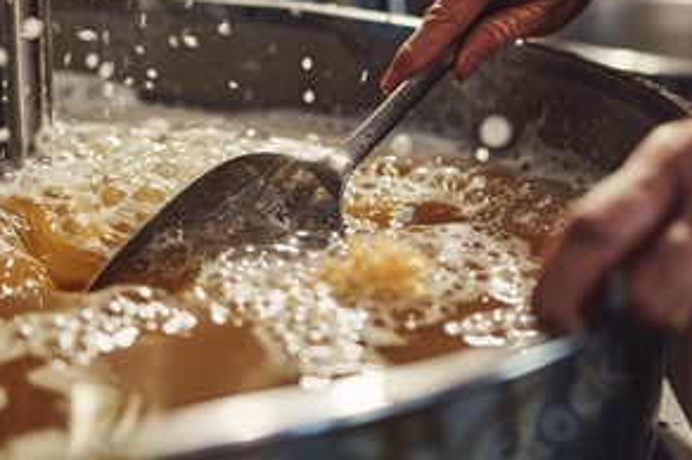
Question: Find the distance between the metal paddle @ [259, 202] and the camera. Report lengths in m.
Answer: 1.163

